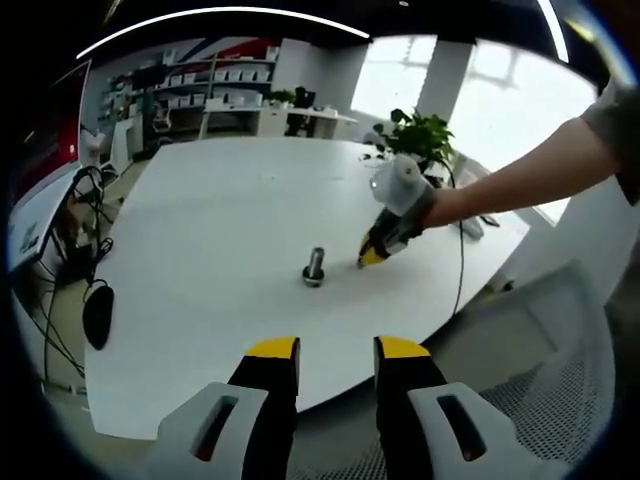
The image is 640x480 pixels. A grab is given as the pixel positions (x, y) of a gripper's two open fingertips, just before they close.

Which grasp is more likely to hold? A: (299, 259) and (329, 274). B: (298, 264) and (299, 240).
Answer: A

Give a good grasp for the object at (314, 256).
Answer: [[301, 259], [328, 272]]

